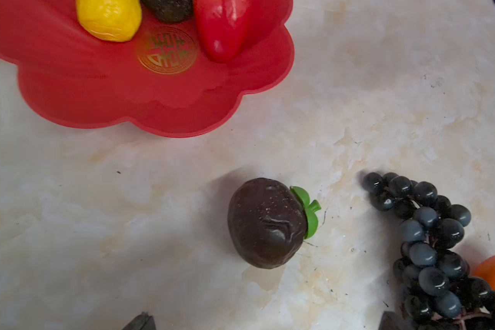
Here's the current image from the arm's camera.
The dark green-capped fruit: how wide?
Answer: Close to 5.5 cm.
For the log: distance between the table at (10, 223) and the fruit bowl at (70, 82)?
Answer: approx 11.0 cm
